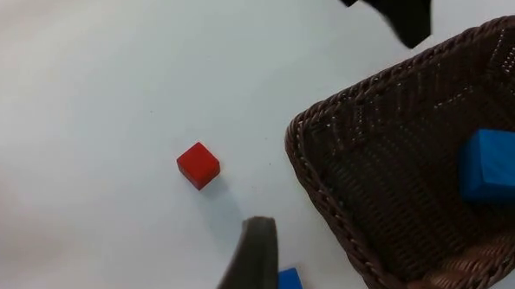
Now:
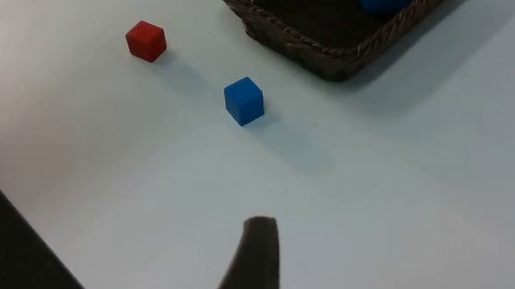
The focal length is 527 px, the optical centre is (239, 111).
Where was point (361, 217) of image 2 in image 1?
out of view
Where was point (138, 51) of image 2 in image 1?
[187, 175]
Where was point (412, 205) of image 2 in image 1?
out of view
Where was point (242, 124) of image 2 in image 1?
out of view
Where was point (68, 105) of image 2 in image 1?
[99, 226]
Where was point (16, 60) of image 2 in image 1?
[60, 143]
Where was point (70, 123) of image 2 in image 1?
[95, 253]
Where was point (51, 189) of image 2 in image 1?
out of view
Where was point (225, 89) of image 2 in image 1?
hidden
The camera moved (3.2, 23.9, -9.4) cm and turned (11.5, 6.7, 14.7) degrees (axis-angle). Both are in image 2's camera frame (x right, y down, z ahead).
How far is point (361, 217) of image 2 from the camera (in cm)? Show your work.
Match in image 1: out of view, so can't triangulate
Depth by eye: about 43.4 cm
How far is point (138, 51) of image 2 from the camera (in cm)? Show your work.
Match in image 1: (187, 175)
Lens distortion: small
With the camera's turn undone = (187, 175) rotated by (-11.5, -6.7, -14.7) degrees = (154, 308)
Disparity in y = 308 - 51 = 257 px
Pixels from centre = 308 - 111 = 197 px
Depth = (focal length * move down - pixels from centre * move ahead) / disparity = (527 * 23.9 - 197 * (-9.4)) / 257 = (12595.3 - (-1851.8)) / 257 = 14447.1 / 257 = 56.2 cm
